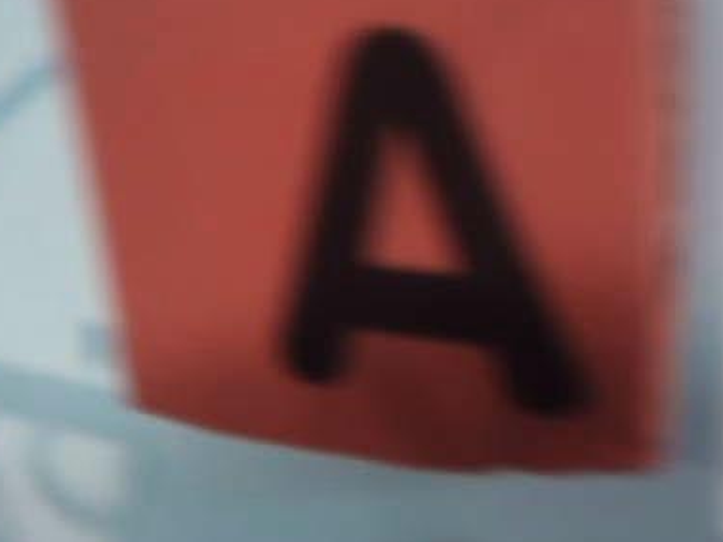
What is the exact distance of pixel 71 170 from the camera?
0.471 ft

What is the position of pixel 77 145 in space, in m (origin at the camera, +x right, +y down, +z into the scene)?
(-0.047, -0.020, 0.142)

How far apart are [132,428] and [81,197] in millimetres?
43

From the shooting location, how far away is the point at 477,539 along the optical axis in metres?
0.13

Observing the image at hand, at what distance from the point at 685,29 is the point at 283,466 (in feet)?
0.30

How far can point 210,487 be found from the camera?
0.501 ft

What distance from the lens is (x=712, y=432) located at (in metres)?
0.11

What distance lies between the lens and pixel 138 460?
15.8 centimetres

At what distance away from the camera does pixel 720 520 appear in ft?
0.39

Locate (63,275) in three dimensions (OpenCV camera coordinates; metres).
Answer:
(-0.052, 0.001, 0.151)

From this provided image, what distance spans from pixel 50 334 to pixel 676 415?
0.350ft

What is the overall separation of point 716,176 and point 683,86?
11 millimetres

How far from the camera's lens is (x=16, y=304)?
158mm

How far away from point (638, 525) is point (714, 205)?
0.154ft

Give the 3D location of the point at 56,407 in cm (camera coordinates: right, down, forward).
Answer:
(-5.7, 2.6, 16.2)

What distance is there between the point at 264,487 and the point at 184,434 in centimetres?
1.7

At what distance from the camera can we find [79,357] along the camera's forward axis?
156 millimetres

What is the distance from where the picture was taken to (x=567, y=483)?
0.12m
